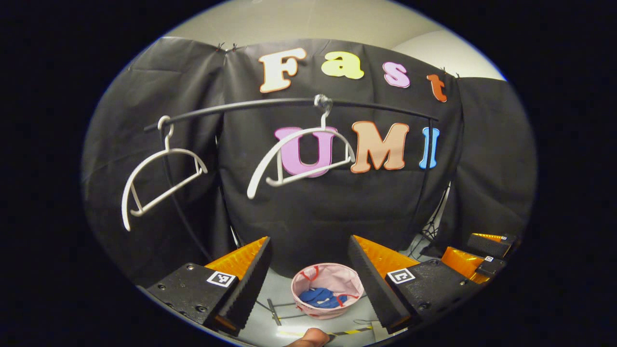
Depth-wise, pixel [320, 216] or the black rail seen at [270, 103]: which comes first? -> The black rail seen at [270, 103].
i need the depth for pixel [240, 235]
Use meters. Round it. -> Approx. 0.88 meters.
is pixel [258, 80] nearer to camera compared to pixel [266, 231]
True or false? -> True.
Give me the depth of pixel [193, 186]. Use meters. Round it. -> Approx. 0.52 meters.
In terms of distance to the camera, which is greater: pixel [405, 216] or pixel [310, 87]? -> Pixel [405, 216].
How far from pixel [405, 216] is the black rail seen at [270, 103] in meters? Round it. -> Approx. 1.01 meters.
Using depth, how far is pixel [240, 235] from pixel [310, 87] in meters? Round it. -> Approx. 1.07 meters.
